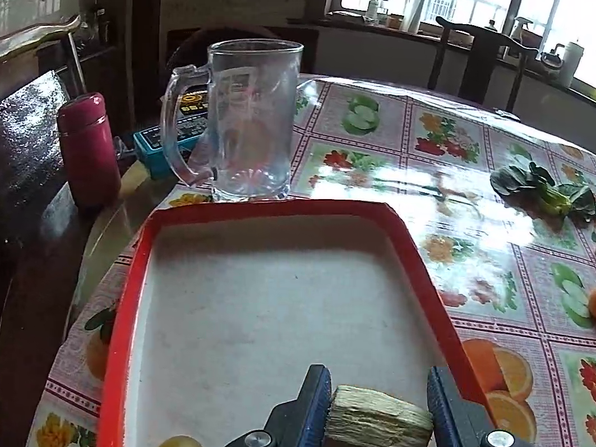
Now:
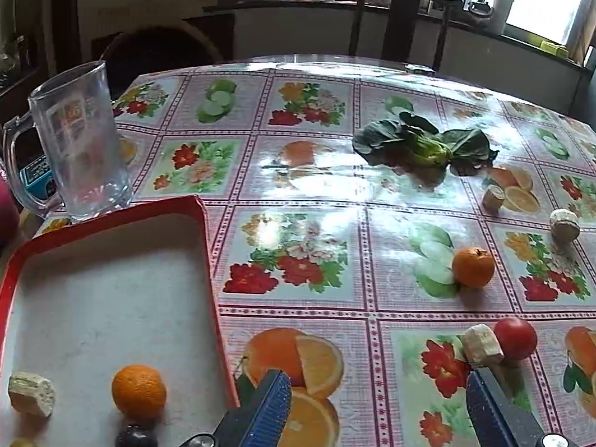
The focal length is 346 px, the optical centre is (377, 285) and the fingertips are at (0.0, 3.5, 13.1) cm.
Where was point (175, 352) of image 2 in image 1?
[383, 352]
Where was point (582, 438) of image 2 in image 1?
out of view
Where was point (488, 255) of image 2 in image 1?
out of view
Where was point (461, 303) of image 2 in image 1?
out of view
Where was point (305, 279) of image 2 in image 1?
[488, 299]
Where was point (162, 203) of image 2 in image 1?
[346, 203]
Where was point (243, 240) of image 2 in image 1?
[425, 255]
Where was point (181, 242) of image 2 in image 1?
[365, 245]
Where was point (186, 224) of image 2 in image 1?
[371, 228]
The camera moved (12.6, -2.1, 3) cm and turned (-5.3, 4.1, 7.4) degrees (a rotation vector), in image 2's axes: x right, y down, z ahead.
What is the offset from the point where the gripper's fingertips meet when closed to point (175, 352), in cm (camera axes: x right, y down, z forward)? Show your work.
Match in image 1: (383, 352)
Lens distortion: too large to triangulate
Depth: about 19.7 cm
Right of the camera: about -13.3 cm
Down from the camera: about 4.4 cm
Offset = (right, down, depth) - fingertips = (-13.3, 4.4, 19.7) - (0.0, 3.5, 13.1) = (-13.3, 0.9, 6.6) cm
If I closed now, would that point be between the fingertips? no
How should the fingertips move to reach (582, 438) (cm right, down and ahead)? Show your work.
Match in image 1: out of view, so can't triangulate
Depth: about 20.5 cm
Right of the camera: about 15.2 cm
Down from the camera: about 11.3 cm
Offset = (right, down, depth) - fingertips = (15.2, 11.3, 20.5) - (0.0, 3.5, 13.1) = (15.2, 7.8, 7.4) cm
If I closed now, would that point be between the fingertips? no
